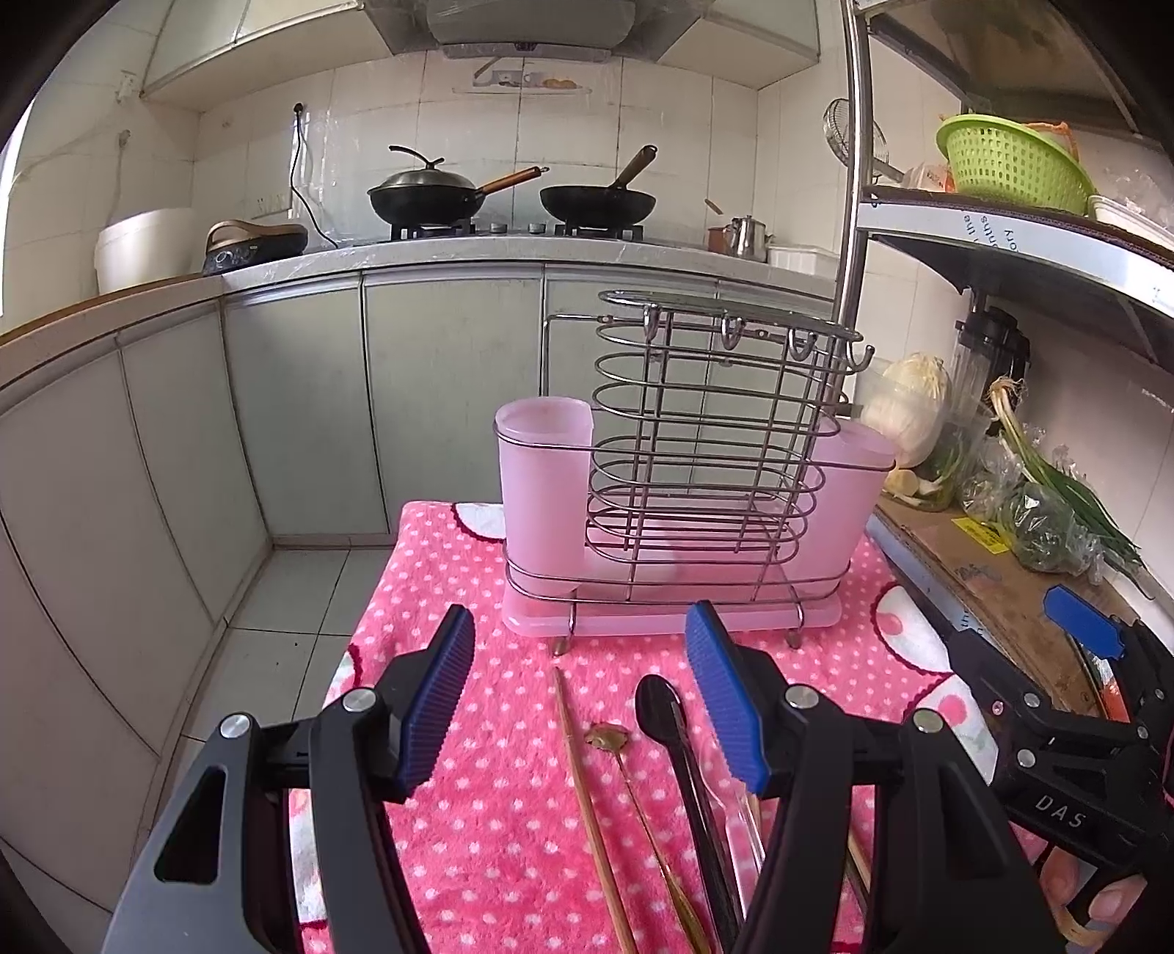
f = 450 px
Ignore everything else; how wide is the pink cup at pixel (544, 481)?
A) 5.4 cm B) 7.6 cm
A
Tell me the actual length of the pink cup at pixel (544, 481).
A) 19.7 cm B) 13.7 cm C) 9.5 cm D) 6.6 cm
B
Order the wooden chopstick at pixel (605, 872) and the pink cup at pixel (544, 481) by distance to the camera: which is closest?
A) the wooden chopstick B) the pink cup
A
